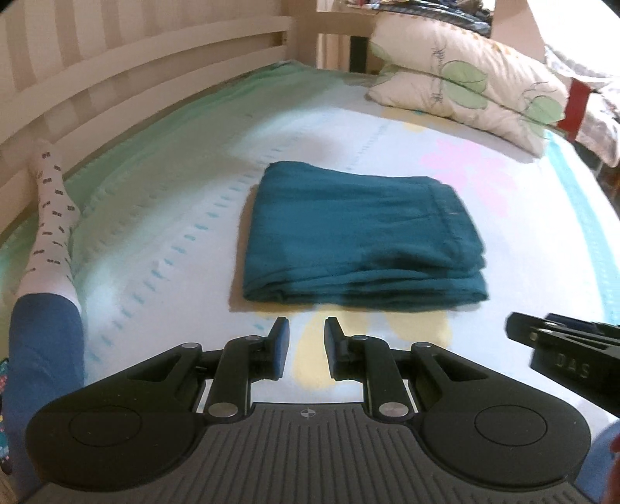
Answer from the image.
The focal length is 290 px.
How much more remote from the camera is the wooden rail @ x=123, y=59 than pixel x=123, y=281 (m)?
0.136 metres
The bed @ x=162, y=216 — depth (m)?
0.400 metres
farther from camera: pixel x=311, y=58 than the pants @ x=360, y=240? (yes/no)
yes
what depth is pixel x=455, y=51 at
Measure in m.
0.512 metres
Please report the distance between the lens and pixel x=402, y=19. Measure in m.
0.542 metres
